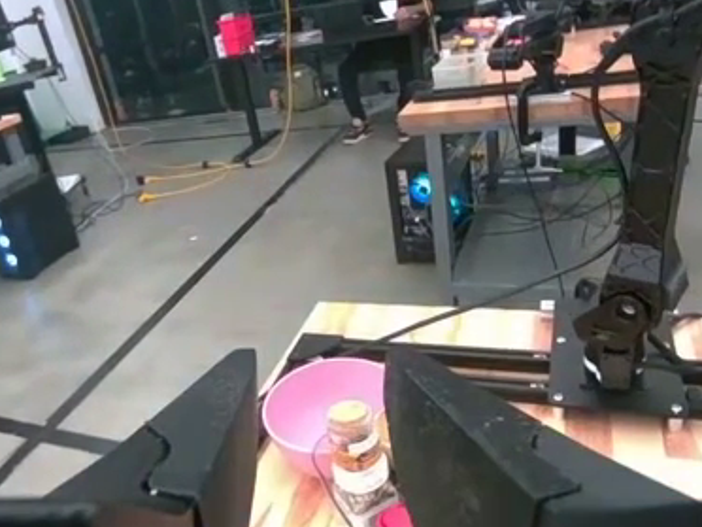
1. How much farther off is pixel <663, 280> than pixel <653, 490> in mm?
roughly 532 mm
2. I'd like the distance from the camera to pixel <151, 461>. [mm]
roughly 63 mm
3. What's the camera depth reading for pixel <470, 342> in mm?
roughly 821 mm
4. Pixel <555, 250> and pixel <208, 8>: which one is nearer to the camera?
pixel <555, 250>
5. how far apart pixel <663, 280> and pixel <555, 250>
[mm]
roughly 1742 mm
